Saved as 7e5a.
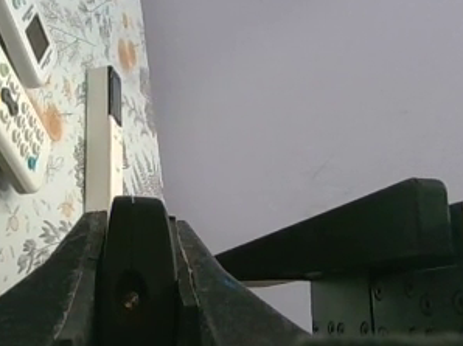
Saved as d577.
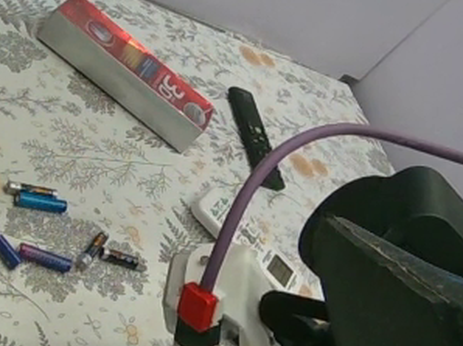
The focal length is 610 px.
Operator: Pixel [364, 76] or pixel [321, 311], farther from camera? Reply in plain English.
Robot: I'd go with pixel [364, 76].
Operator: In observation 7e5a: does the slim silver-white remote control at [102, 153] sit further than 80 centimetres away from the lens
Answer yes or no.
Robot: no
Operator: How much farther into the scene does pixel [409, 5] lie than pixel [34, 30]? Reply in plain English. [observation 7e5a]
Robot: Pixel [409, 5] is farther by 40.8 centimetres.
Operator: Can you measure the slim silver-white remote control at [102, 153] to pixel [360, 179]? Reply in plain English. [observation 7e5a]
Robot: My estimate is 39.5 centimetres.
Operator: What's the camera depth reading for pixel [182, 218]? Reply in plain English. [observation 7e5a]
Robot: About 82.6 centimetres.
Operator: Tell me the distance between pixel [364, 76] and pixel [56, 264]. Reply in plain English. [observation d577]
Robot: Around 81.9 centimetres.
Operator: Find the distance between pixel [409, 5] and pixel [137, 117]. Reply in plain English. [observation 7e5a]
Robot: Best guess: 37.5 centimetres.
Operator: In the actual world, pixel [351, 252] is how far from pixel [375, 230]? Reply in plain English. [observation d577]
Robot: About 15.4 centimetres, straight-line.
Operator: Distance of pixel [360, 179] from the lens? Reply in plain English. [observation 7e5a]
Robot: I'd estimate 79.9 centimetres.
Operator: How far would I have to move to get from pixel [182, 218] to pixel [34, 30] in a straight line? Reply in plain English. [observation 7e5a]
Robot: Looks like 46.6 centimetres.
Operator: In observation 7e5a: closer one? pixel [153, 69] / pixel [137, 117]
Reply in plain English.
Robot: Pretty sure it's pixel [137, 117].
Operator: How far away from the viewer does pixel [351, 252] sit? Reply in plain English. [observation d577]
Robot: Close to 13.2 centimetres.
